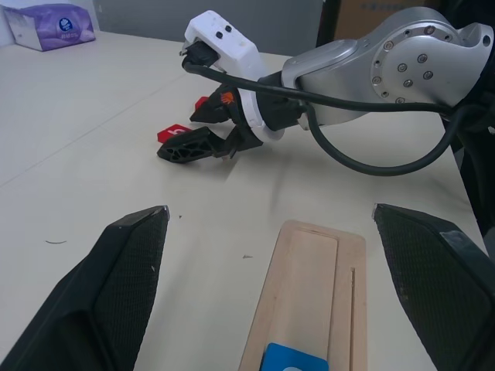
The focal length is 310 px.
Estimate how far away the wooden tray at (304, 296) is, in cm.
18.8
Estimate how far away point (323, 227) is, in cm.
23.1
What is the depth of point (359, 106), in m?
0.211
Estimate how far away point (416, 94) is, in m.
0.212
